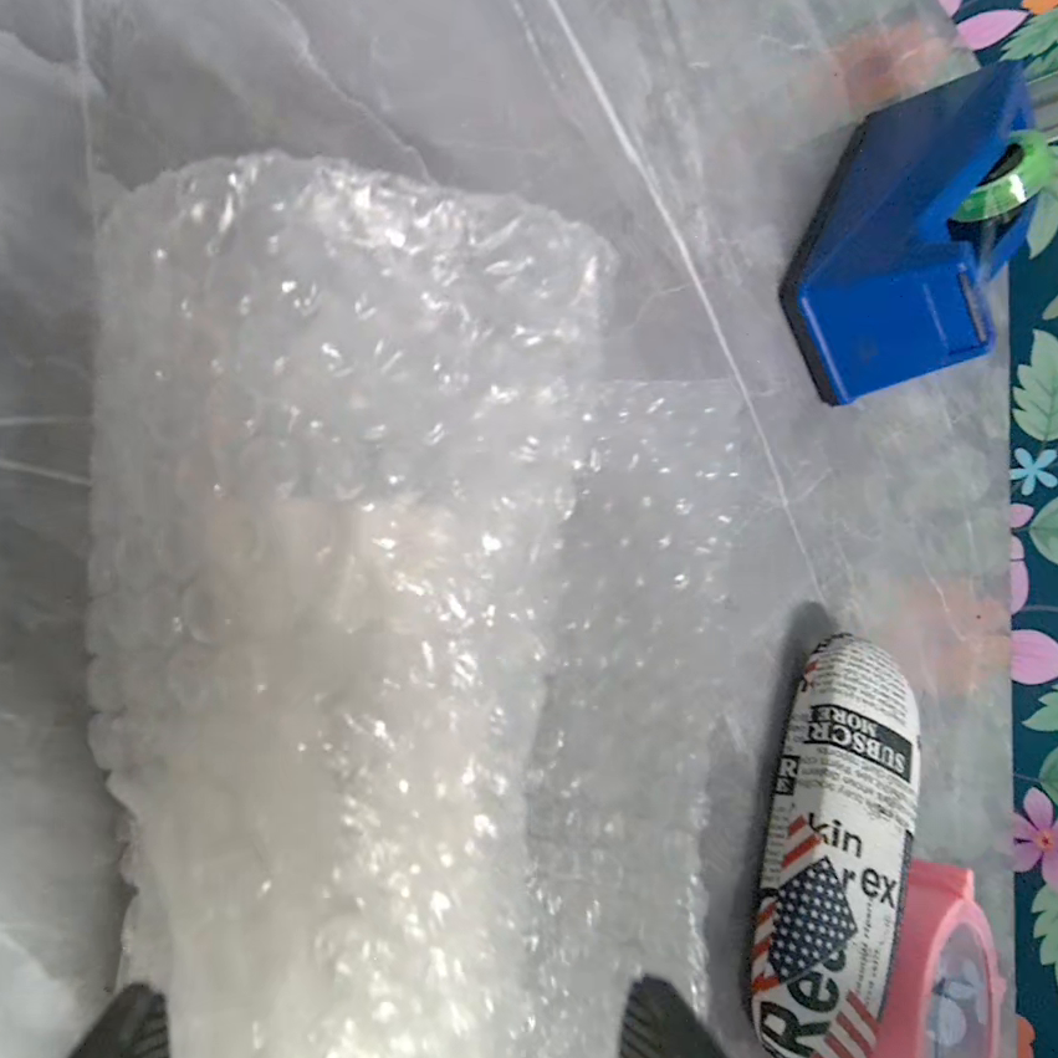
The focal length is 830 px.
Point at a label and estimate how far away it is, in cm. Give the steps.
Pixel: (844, 770)
Opposite edges: (766, 852), (906, 871)
Size in pixels = sqrt((906 - 766)^2 + (871 - 852)^2) = 141 px
True size ≈ 5.3 cm
Depth = focal length * true size / size in pixels = 830 * 5.3 / 141 = 31.2 cm
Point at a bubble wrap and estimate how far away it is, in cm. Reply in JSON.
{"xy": [347, 345], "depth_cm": 13.8}
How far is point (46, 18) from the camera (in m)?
0.166
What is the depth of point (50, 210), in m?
0.164
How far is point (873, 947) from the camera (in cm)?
30.7
